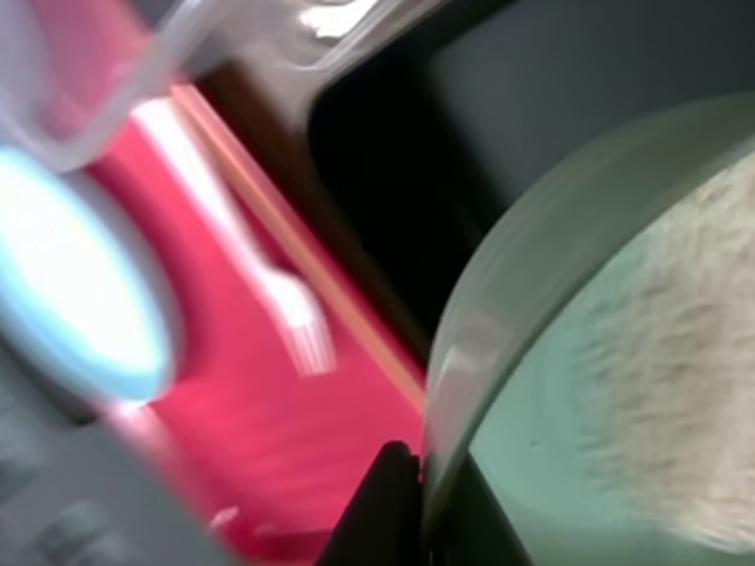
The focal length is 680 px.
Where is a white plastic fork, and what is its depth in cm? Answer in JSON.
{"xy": [292, 302], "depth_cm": 31.0}
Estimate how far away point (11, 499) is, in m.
0.475
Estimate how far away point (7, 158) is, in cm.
34.9
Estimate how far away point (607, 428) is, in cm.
13.2
